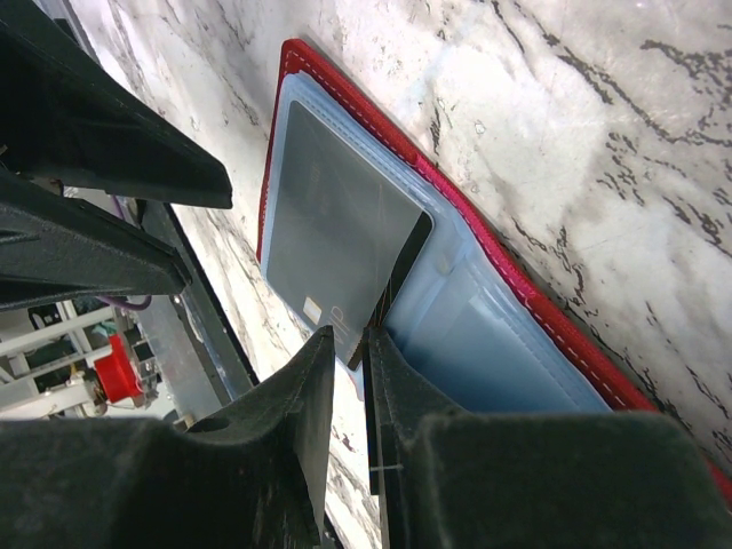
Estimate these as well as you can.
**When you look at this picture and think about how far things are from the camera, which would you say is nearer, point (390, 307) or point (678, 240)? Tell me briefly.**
Point (678, 240) is nearer.

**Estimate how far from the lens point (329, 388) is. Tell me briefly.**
I'd estimate 12.6 cm.

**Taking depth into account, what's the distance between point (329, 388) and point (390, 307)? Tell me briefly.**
Roughly 2.9 cm.

